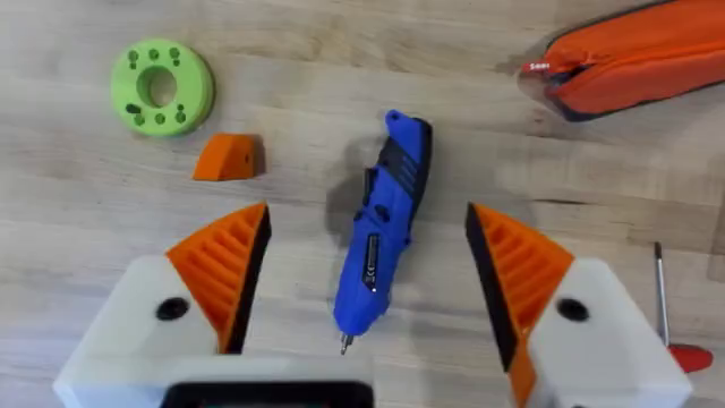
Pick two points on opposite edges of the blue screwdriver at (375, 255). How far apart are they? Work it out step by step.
Real size ≈ 19.7 cm
Endpoints: (356, 336), (410, 118)
Size in the image = √((410 − 356)² + (336 − 118)²) = 225 px
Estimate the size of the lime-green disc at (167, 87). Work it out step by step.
Real size ≈ 8.9 cm
Endpoints: (112, 87), (213, 87)
Size in the image = 213 − 112 = 101 px
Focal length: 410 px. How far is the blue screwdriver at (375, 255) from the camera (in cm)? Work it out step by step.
Distance = focal length × real size / size in the image = 410 × 19.7 / 225 = 35.9 cm
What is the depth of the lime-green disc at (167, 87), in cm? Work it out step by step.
Distance = focal length × real size / size in the image = 410 × 8.9 / 101 = 36.1 cm
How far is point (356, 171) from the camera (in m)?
0.393
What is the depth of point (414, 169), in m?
0.356
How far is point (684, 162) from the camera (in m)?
0.384
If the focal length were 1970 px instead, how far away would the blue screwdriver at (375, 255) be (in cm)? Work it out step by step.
Distance = focal length × real size / size in the image = 1970 × 19.7 / 225 = 172.5 cm
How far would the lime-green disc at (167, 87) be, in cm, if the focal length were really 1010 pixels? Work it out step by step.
Distance = focal length × real size / size in the image = 1010 × 8.9 / 101 = 89.0 cm
